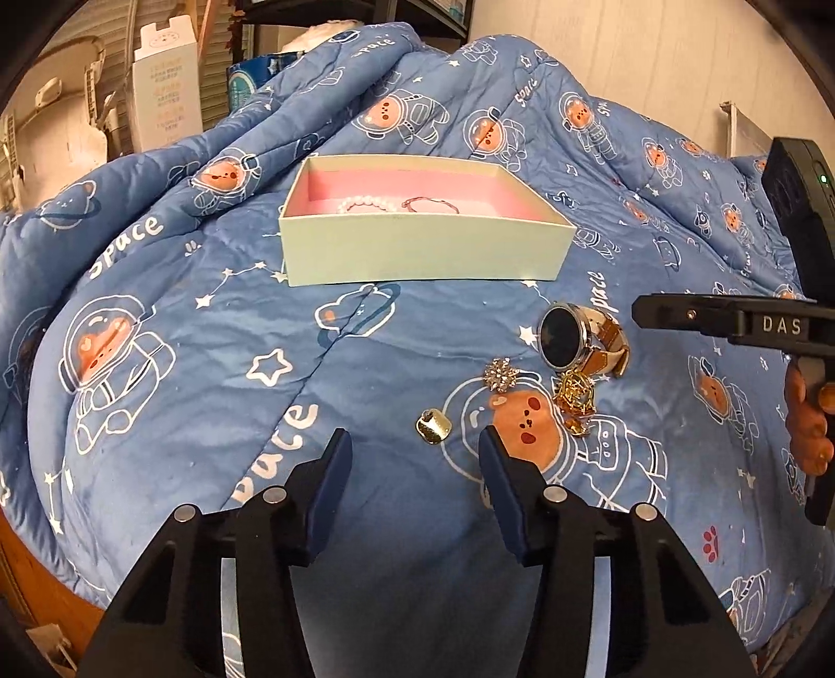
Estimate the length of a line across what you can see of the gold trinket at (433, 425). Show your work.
Real size ≈ 1.5 cm
Opposite edges: (421, 413), (445, 438)
Size in pixels = √((445 - 421)² + (438 - 413)²) = 35 px
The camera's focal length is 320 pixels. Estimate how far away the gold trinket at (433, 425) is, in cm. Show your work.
Depth = focal length × real size / size in pixels = 320 × 1.5 / 35 = 13.7 cm
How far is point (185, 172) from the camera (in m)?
0.211
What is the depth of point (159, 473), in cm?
9.4
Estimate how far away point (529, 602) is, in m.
0.083
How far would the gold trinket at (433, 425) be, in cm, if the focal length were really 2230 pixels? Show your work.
Depth = focal length × real size / size in pixels = 2230 × 1.5 / 35 = 95.6 cm
